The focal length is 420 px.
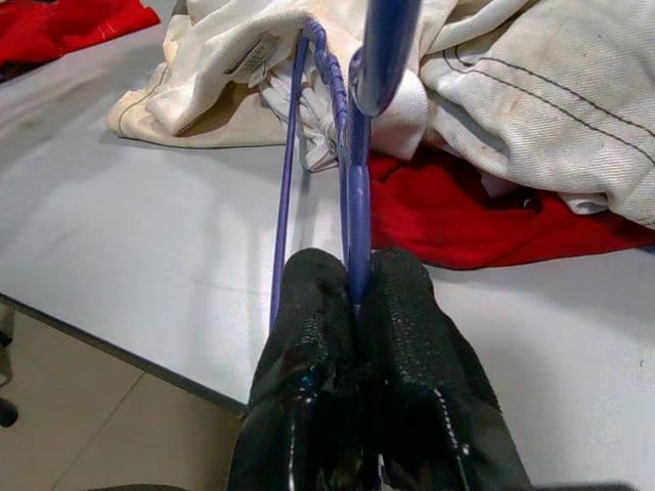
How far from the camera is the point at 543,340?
0.449ft

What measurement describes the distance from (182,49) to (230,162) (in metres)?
0.101

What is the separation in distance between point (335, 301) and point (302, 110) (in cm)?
17.0

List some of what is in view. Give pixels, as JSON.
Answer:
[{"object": "blue wire", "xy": [356, 184]}]

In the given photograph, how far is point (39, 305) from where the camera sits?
217 mm

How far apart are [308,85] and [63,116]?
0.287 m

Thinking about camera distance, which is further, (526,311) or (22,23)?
(22,23)

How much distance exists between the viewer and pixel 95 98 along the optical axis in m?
0.394

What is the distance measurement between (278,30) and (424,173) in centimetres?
10.6

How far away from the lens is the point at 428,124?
0.172 m

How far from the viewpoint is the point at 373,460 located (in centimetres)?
6.6

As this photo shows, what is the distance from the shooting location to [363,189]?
8.7cm

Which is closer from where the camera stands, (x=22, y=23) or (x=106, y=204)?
(x=106, y=204)

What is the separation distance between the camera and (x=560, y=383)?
0.127 meters

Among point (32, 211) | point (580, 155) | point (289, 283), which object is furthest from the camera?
point (32, 211)

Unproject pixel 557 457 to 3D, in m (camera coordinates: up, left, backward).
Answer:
(-0.060, -0.063, -0.115)

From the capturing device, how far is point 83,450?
2.680 ft

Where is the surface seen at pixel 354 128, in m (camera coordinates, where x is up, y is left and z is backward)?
(0.022, -0.005, -0.081)
